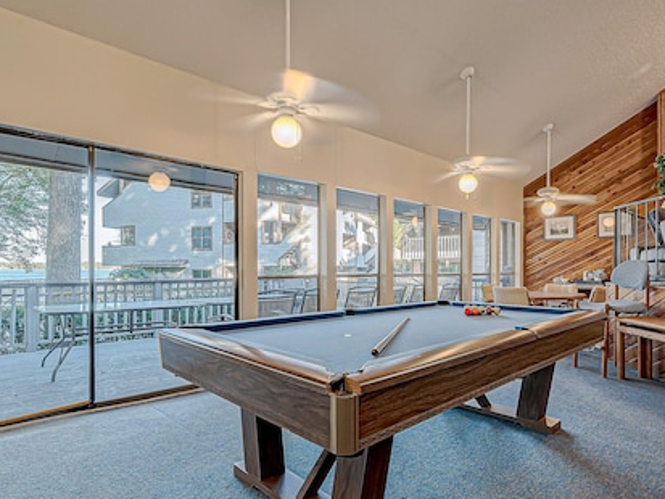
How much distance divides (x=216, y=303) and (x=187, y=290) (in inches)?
21.6

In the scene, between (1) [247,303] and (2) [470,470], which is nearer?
(2) [470,470]

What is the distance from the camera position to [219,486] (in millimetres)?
2243

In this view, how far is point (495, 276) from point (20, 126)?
23.6 feet

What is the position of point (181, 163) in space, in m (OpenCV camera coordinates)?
(-1.40, -0.80, 4.04)

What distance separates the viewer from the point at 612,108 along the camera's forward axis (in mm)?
6545

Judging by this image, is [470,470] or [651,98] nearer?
[470,470]

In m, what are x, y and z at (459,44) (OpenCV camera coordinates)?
(1.30, -2.07, 4.26)

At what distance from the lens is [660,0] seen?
445 centimetres

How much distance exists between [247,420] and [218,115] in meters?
3.03

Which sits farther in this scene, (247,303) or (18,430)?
(247,303)

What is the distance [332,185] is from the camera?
515 centimetres

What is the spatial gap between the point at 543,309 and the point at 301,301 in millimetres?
2973

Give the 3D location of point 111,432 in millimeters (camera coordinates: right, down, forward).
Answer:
(-1554, 1303, 3025)

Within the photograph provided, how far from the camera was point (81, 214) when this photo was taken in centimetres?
392

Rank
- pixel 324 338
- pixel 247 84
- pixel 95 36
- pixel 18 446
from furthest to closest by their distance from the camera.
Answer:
pixel 247 84, pixel 95 36, pixel 18 446, pixel 324 338

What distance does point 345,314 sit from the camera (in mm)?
3062

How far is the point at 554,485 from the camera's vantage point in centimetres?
215

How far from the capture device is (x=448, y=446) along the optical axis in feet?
8.68

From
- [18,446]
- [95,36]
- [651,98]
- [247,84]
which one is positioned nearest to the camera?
[18,446]

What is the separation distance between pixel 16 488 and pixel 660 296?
5498mm

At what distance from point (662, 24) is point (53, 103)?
6.40 meters

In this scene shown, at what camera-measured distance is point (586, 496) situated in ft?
6.68
